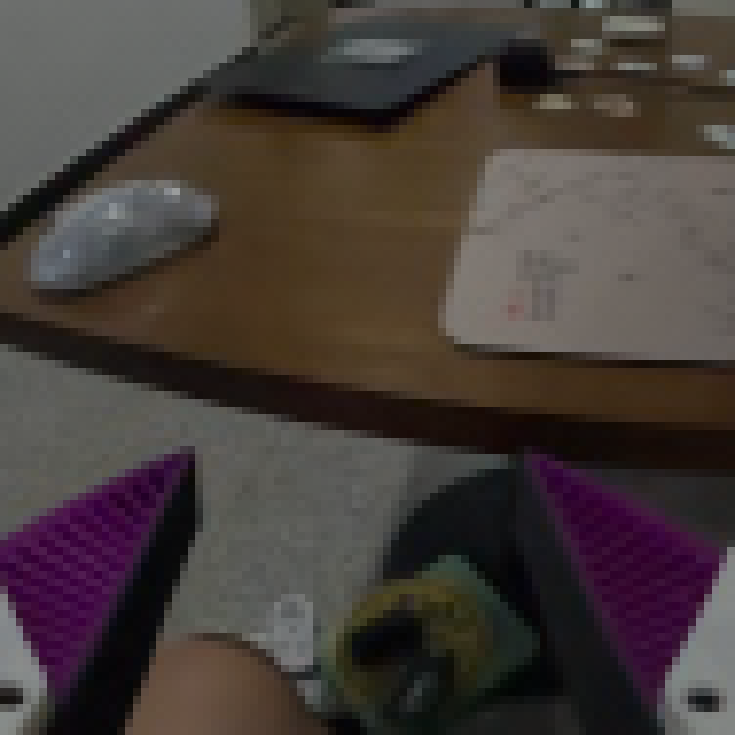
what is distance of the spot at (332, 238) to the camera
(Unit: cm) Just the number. 45.0
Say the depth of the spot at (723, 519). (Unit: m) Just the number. 0.948
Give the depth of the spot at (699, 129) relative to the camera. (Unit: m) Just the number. 0.520
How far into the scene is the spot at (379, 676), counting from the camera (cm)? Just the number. 71.9
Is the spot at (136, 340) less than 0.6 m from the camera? Yes.
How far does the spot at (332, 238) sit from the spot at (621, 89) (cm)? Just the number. 36.3
